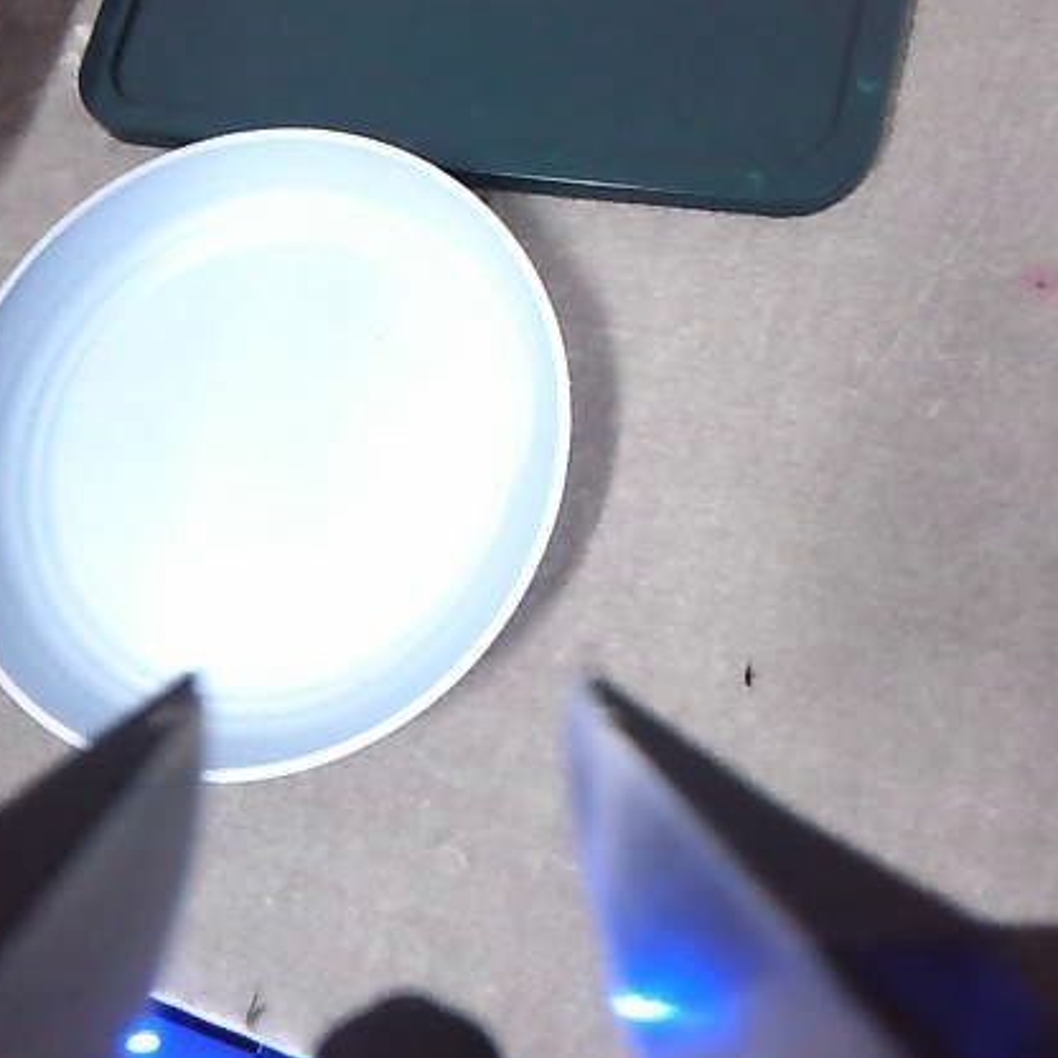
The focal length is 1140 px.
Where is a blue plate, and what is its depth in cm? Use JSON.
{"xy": [258, 446], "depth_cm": 36.1}
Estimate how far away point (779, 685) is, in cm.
30.2
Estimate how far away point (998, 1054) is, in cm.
5.6
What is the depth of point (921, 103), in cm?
33.3
